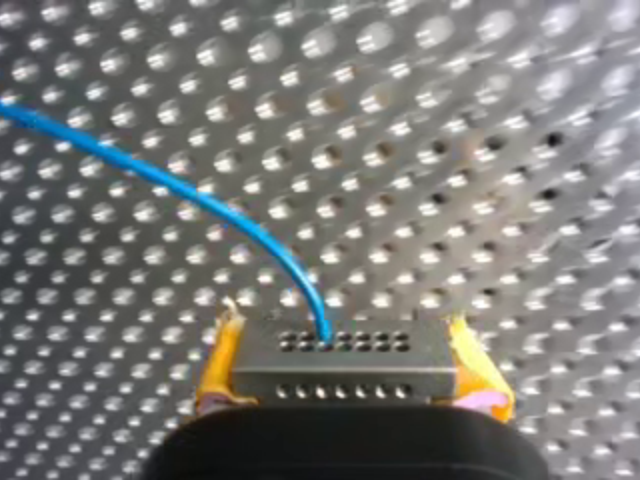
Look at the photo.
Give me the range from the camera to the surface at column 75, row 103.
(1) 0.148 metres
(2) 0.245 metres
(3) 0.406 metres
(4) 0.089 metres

(2) 0.245 metres

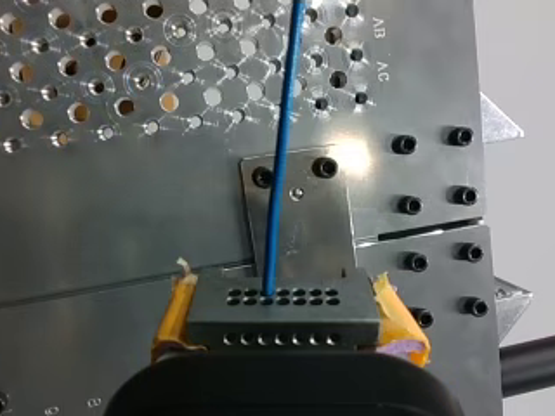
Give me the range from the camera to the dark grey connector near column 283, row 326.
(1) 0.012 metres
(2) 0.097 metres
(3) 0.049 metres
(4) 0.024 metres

(2) 0.097 metres

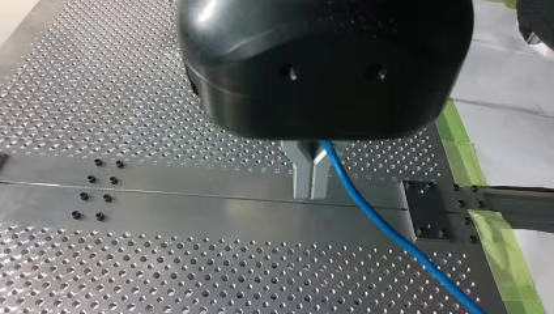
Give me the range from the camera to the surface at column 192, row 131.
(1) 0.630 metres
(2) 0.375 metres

(1) 0.630 metres

